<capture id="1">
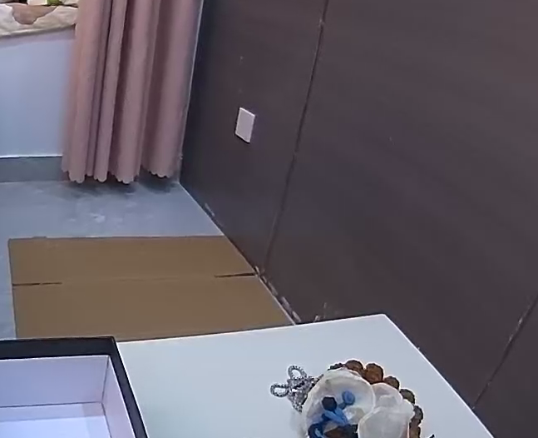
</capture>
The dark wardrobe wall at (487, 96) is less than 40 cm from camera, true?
nope
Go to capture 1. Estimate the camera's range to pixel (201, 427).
From where the picture was taken, pixel (201, 427) is about 34.0 cm away.
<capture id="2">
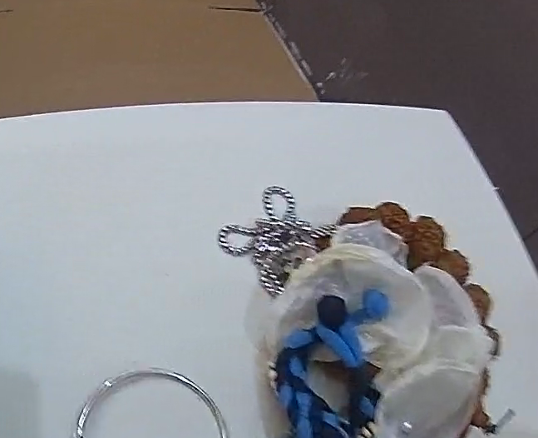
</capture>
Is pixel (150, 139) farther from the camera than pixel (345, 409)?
yep
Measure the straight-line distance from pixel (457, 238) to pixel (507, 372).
The distance separating pixel (457, 238) and pixel (507, 372) is roughly 7.1 cm.
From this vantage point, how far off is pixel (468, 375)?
The camera depth at pixel (468, 375) is 16.4 cm.
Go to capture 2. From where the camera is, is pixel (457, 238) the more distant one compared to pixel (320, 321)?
yep
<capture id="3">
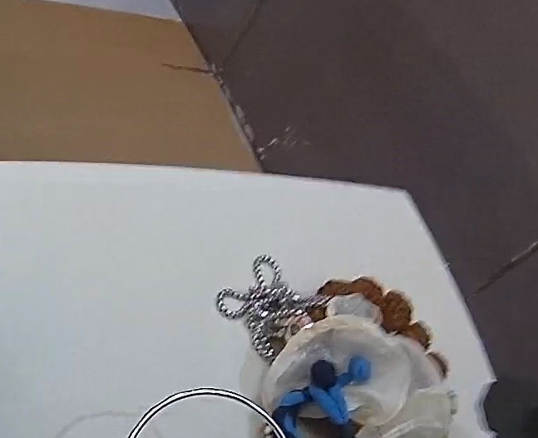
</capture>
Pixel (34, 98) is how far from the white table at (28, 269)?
The distance from the white table at (28, 269) to pixel (34, 98) is 82.6 cm.
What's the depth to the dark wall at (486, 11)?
The range from the camera to the dark wall at (486, 11) is 68.1 cm.
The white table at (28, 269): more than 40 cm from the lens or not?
nope
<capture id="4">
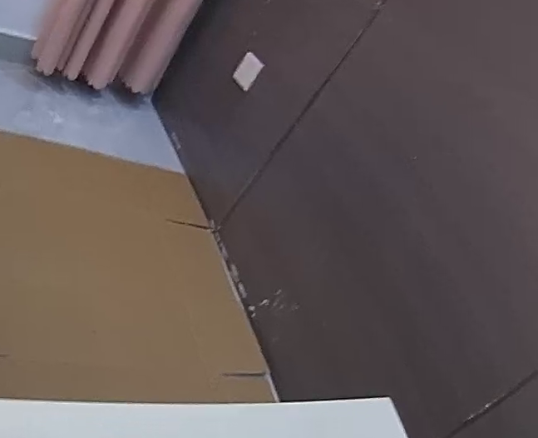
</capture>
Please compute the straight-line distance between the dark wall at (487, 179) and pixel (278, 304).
As the crow flies, the dark wall at (487, 179) to pixel (278, 304) is 54.3 cm.
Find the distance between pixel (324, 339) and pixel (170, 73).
The vector from pixel (324, 339) to pixel (170, 73) has a length of 113.8 cm.
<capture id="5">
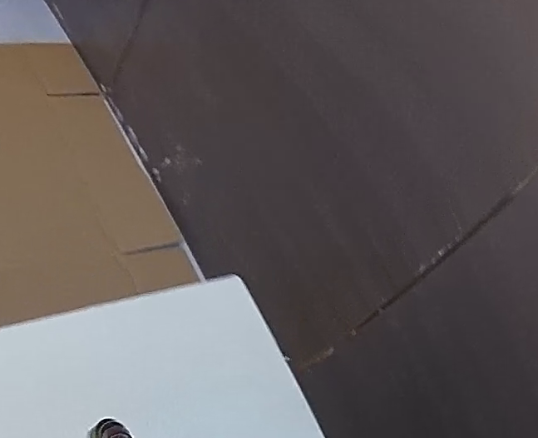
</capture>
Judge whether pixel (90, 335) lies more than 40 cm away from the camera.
nope
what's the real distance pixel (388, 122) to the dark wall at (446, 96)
Measured point to point, pixel (388, 122) and the dark wall at (446, 96) are 9.1 cm apart.
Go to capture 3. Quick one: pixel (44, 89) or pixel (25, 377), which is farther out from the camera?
Checking pixel (25, 377) against pixel (44, 89), the farther from the camera turns out to be pixel (44, 89).
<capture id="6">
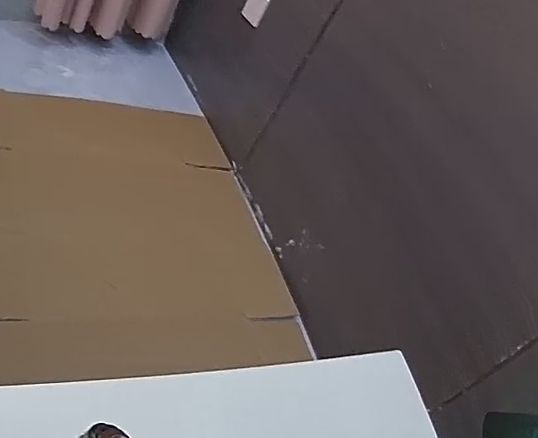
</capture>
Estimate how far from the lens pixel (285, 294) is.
The camera depth at pixel (285, 294) is 112.8 cm.
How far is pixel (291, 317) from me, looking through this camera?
Pixel (291, 317) has a depth from the camera of 108.6 cm.
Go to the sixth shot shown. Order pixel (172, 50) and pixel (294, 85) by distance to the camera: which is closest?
In the depth comparison of pixel (172, 50) and pixel (294, 85), the closer one is pixel (294, 85).
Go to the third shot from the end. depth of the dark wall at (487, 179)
The camera sees the dark wall at (487, 179) at a depth of 83.2 cm.
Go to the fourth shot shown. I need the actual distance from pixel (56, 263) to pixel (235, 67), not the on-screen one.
Taking depth into account, pixel (56, 263) and pixel (235, 67) are 79.7 cm apart.
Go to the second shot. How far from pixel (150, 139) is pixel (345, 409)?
Measured in 3D, the distance from pixel (345, 409) to pixel (150, 139) is 13.7 cm.
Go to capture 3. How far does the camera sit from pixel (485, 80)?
The camera is separated from pixel (485, 80) by 69.2 cm.
